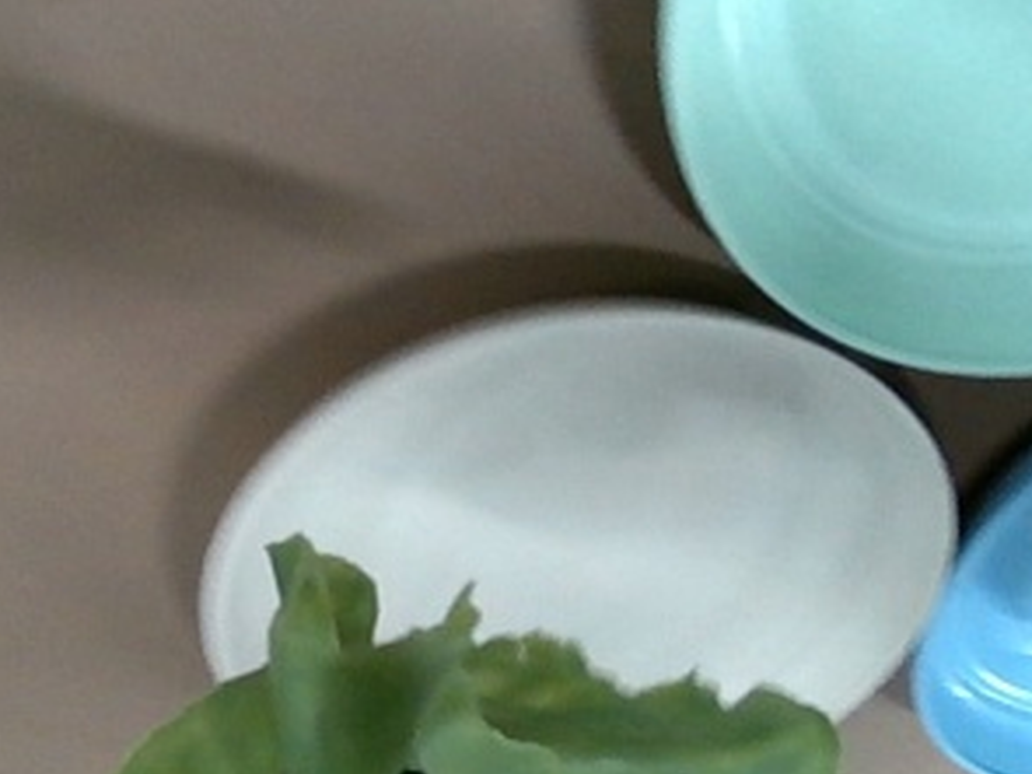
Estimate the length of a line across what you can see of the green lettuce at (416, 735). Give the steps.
Actual span ≈ 8.9 cm
Edges: (159, 728), (837, 749)
Apparent span = √((837 − 159)² + (749 − 728)²) = 678 px
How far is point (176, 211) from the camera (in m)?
0.297
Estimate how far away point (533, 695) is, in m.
0.174
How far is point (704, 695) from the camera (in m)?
0.181
